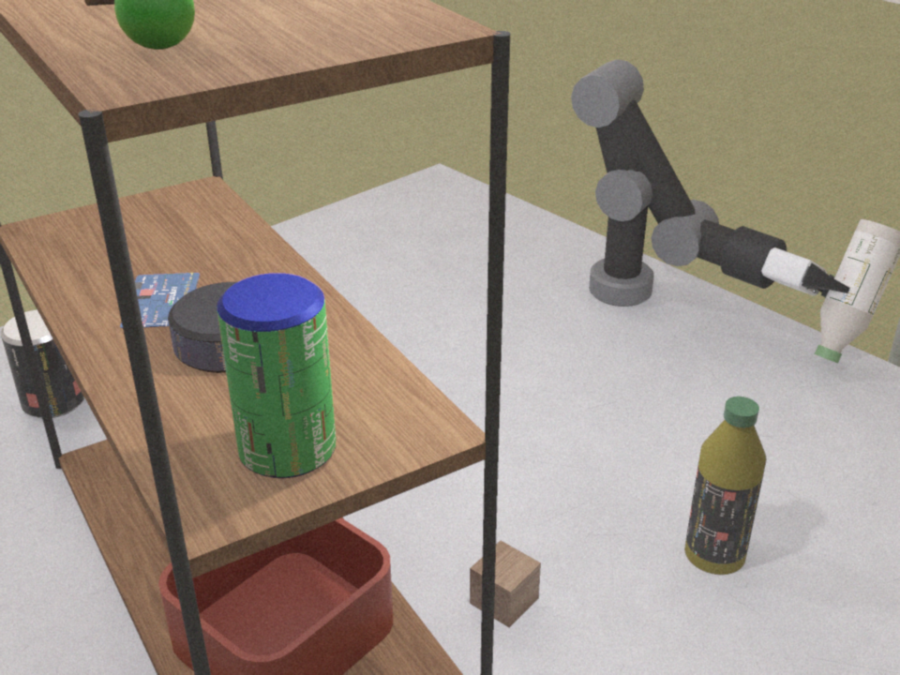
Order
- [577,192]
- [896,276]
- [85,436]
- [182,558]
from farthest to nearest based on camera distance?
[577,192] → [896,276] → [85,436] → [182,558]

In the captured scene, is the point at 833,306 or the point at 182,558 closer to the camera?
the point at 182,558

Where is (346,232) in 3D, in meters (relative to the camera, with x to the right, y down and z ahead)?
(-0.161, -0.164, 1.624)

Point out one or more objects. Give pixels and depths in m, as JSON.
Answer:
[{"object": "bin", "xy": [291, 604], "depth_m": 0.960}, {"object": "bottle", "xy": [727, 491], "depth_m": 0.958}]

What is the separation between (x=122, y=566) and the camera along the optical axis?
1005 mm

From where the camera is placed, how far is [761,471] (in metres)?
0.955

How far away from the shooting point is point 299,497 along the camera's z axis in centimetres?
67.0

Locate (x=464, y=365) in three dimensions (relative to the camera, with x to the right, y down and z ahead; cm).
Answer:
(1.8, 3.5, 131.7)

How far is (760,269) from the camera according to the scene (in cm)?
131.0

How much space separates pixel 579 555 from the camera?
1037 mm

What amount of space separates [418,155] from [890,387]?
7.874ft

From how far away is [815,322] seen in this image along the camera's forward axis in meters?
2.602

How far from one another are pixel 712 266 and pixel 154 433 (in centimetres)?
245.2

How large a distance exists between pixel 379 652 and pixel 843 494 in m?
0.530

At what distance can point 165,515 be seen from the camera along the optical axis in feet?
1.950

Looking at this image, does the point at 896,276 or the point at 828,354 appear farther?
the point at 896,276

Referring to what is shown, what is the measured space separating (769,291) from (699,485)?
6.129ft

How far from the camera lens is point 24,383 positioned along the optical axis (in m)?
1.197
